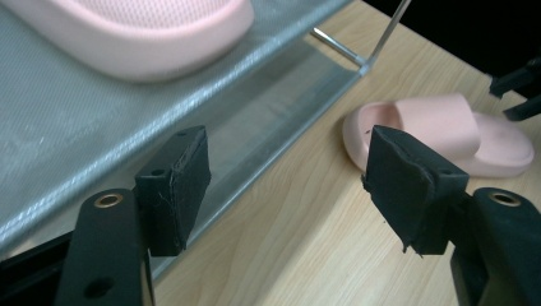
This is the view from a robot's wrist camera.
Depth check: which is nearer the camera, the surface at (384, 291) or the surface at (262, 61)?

The surface at (262, 61)

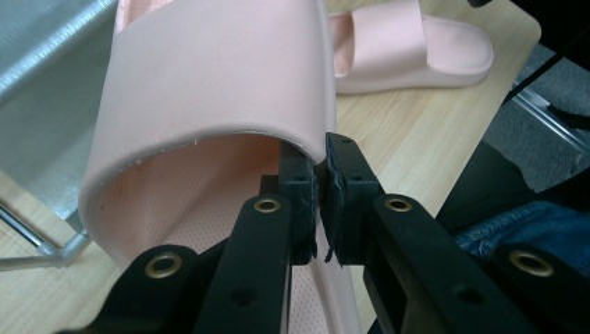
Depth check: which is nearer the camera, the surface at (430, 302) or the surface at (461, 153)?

The surface at (430, 302)

